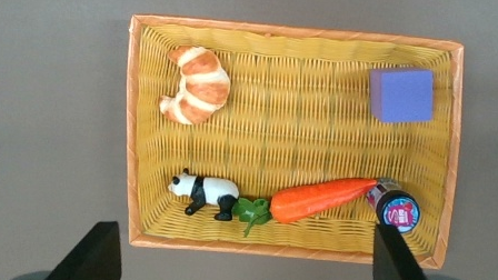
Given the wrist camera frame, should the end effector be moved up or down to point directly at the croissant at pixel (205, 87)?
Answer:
up
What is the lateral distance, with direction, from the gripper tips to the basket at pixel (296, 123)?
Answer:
4.0 cm right
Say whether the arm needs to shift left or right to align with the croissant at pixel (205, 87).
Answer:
left
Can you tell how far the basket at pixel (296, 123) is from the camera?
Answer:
~57.4 cm
